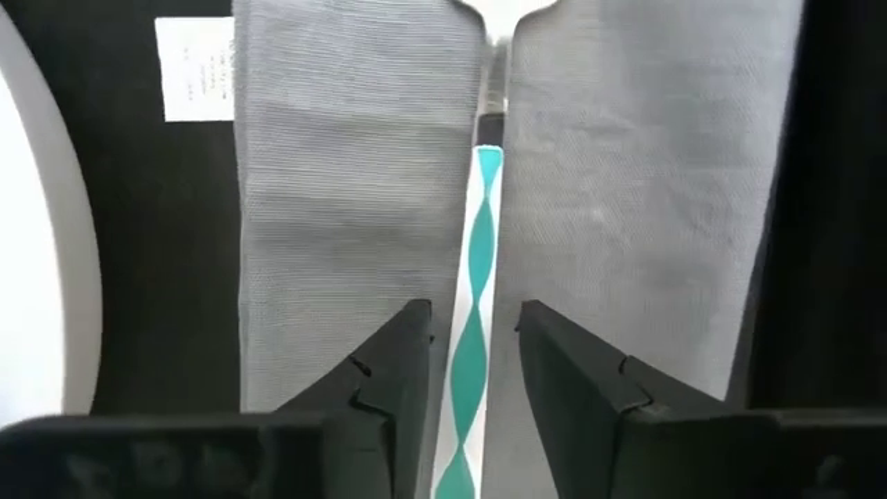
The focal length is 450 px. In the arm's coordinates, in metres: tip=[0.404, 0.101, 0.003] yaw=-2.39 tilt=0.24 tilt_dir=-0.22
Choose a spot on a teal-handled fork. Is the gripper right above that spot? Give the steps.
Teal-handled fork: pixel (477, 277)
Where the gripper would land: (482, 325)
Error right in the picture ≈ 0.000 m
Error up in the picture ≈ 0.013 m
Picture right, in the arm's axes = (cos(yaw), sin(yaw)) = (cos(-2.39), sin(-2.39)) = (-0.731, -0.683)
Picture up, in the arm's axes = (-sin(yaw), cos(yaw)) = (0.683, -0.731)
Move = error right · picture right + error up · picture up = 0.000 · (-0.731, -0.683) + 0.013 · (0.683, -0.731) = (0.009, -0.010) m
New position = tip + move = (0.404, 0.101) + (0.009, -0.010) = (0.413, 0.091) m
Distance to move = √(0.009² + (-0.010)²) = 0.013 m
Lined up (within 0.02 m)? 0.013 < 0.02, so yes
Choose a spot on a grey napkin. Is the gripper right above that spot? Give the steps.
Grey napkin: pixel (333, 208)
Where the gripper would land: (482, 325)
Error right in the picture ≈ -0.034 m
Error up in the picture ≈ 0.029 m
Picture right, in the arm's axes = (cos(yaw), sin(yaw)) = (cos(-2.39), sin(-2.39)) = (-0.731, -0.683)
Picture up, in the arm's axes = (-sin(yaw), cos(yaw)) = (0.683, -0.731)
Move = error right · picture right + error up · picture up = -0.034 · (-0.731, -0.683) + 0.029 · (0.683, -0.731) = (0.045, 0.002) m
New position = tip + move = (0.404, 0.101) + (0.045, 0.002) = (0.449, 0.103) m
Distance to move = √(0.045² + 0.002²) = 0.045 m
Lined up (within 0.02 m)? 0.045 ≥ 0.02, so no
